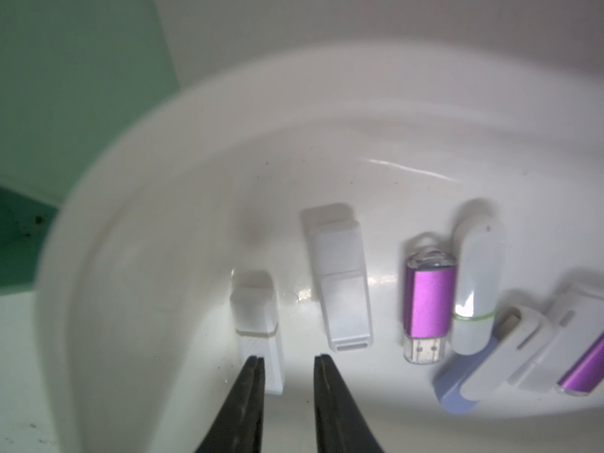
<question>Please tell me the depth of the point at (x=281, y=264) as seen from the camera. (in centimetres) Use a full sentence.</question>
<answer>The estimated depth of the point at (x=281, y=264) from the camera is 10.8cm.</answer>
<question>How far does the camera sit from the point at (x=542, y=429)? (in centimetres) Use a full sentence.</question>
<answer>The photo places the point at (x=542, y=429) at a depth of 14.3cm.</answer>
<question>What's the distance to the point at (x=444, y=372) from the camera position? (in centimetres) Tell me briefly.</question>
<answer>The point at (x=444, y=372) lies at roughly 12.9cm from the camera.</answer>
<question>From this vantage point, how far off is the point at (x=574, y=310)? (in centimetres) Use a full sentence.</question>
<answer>In this image, the depth of the point at (x=574, y=310) is roughly 10.7cm.</answer>
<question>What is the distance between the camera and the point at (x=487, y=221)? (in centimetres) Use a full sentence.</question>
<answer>Relative to the camera, the point at (x=487, y=221) sits at a depth of 9.2cm.</answer>
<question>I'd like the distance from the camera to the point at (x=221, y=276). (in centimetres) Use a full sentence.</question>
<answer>The z-distance from the camera to the point at (x=221, y=276) is 11.1cm.</answer>
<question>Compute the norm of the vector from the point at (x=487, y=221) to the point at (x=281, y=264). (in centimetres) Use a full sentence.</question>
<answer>The distance from the point at (x=487, y=221) to the point at (x=281, y=264) is 7.8cm.</answer>
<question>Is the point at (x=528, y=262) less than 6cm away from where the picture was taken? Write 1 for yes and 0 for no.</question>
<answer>0</answer>
